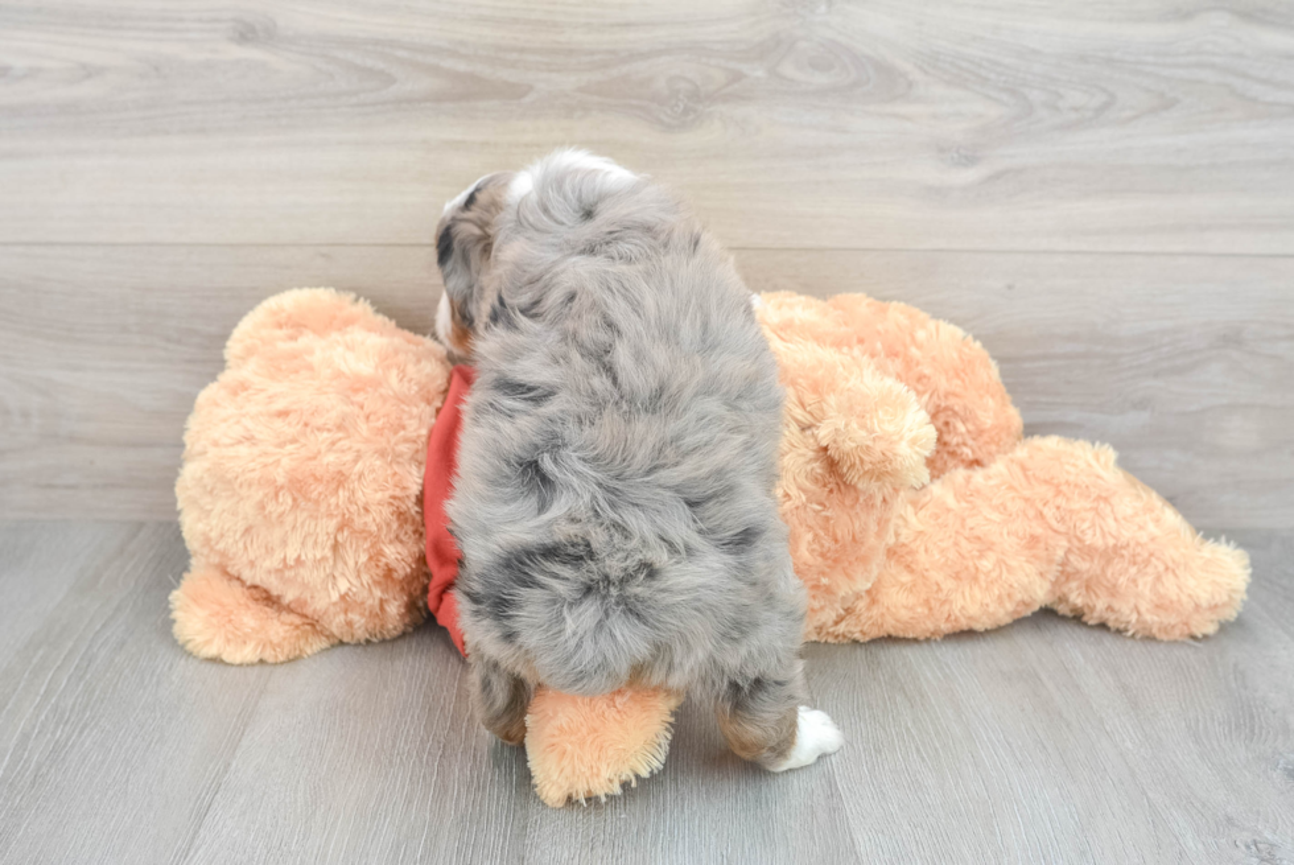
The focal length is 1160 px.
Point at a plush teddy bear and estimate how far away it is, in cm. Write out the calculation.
Location: (845, 487)
Edge pixels: (180, 495), (1241, 559)
Apparent size = sqrt((1241 - 180)^2 + (559 - 495)^2) = 1063 px
Physical size: about 61.3 cm
Depth = focal length * physical size / apparent size = 1160 * 61.3 / 1063 = 66.9 cm
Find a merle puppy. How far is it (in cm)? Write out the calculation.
Location: (615, 457)
Edge pixels: (542, 161), (737, 753)
Apparent size = sqrt((737 - 542)^2 + (753 - 161)^2) = 623 px
Physical size: about 28.2 cm
Depth = focal length * physical size / apparent size = 1160 * 28.2 / 623 = 52.5 cm
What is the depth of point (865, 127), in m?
0.71
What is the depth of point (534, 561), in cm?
50.8
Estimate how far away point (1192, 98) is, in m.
0.71
